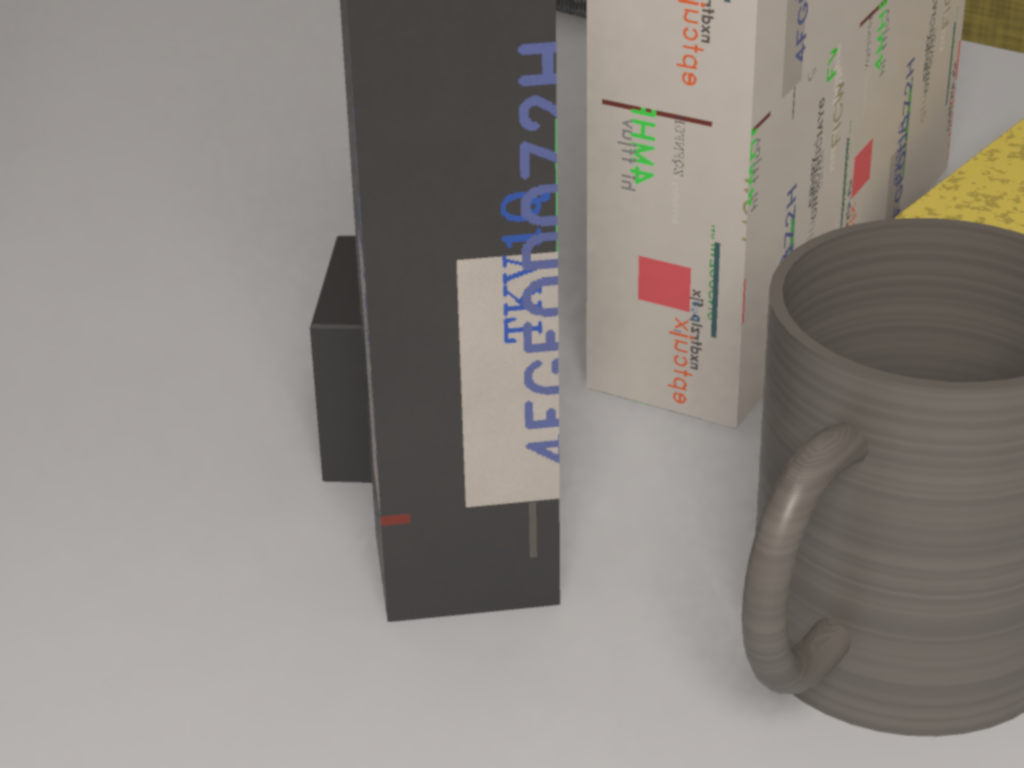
The difference in camera distance, the surface at x=368, y=450 minus the surface at x=978, y=696, is 9.1 cm.
Relative to the mug at pixel x=900, y=476, the surface at x=764, y=298 is further back by 14.2 cm.
Checking the surface at x=831, y=175 against the surface at x=400, y=230, the farther from the camera turns out to be the surface at x=831, y=175.
The camera sees the surface at x=665, y=536 at a depth of 55.6 cm.
The camera's distance to the surface at x=675, y=23 comes out to 54.2 cm.
